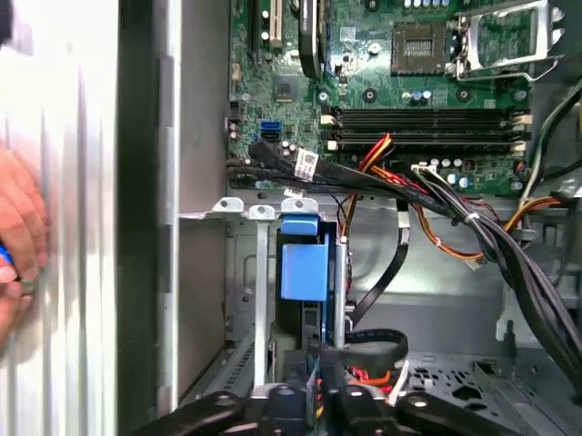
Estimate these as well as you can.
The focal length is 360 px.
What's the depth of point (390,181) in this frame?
It's 25.4 cm away.

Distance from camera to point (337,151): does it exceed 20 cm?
Yes

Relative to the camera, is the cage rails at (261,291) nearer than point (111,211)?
Yes

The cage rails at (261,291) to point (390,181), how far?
My estimate is 13.1 cm.

